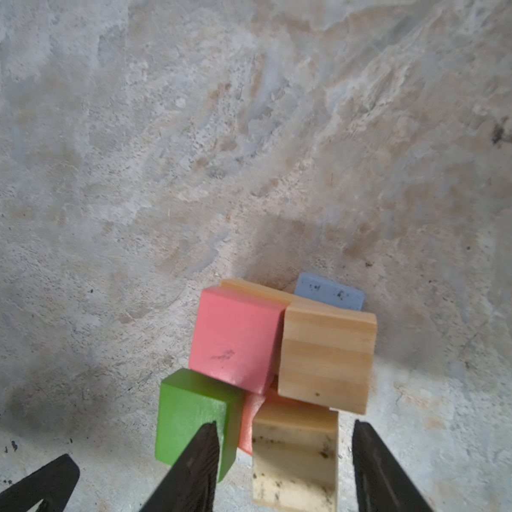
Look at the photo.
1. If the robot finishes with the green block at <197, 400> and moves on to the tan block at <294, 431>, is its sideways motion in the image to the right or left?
Right
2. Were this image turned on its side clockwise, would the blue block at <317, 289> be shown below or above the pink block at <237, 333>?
Below
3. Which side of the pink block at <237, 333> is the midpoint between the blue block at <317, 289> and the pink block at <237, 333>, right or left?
Right
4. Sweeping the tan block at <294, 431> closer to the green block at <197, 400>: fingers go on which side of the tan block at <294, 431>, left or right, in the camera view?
Right
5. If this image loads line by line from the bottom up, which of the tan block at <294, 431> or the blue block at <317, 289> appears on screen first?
The tan block
